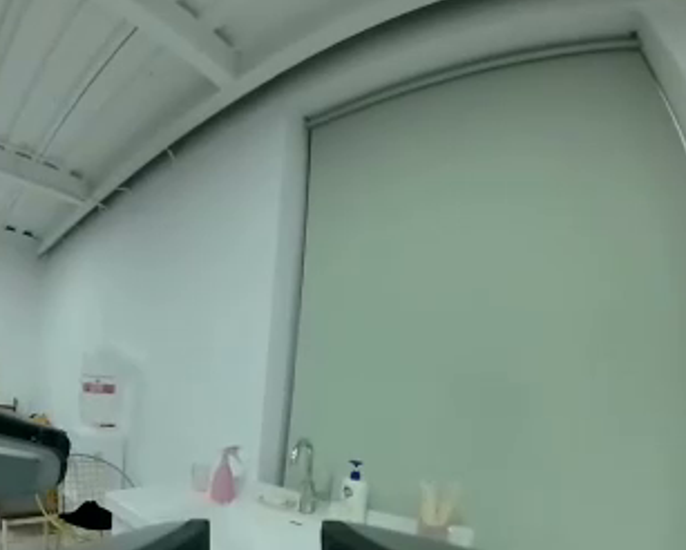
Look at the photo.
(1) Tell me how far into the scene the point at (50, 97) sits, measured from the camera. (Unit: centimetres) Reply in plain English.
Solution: In camera coordinates, the point at (50, 97) has a depth of 164.0 cm.
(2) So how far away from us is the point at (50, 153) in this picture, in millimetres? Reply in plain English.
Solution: From where the picture was taken, the point at (50, 153) is about 2099 mm away.
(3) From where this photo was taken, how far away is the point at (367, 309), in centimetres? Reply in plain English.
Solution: The point at (367, 309) appears at a camera distance of 133.4 cm.
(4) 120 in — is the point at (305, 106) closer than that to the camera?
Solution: Yes.
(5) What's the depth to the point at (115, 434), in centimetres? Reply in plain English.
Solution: Measured from the camera, the point at (115, 434) is 152.8 cm away.
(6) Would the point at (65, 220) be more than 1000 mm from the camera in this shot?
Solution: Yes.
